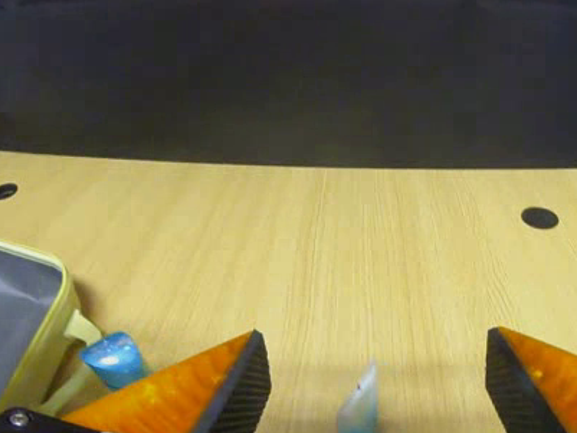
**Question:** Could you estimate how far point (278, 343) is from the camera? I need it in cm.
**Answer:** Maybe 42.4 cm.

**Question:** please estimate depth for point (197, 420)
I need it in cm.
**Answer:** The depth is 10.7 cm.

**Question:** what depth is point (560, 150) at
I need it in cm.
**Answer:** Looks like 61.3 cm.

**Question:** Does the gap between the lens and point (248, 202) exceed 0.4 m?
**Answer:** Yes

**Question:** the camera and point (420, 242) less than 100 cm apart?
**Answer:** Yes

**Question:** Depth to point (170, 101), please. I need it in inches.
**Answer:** Around 25.6 in.

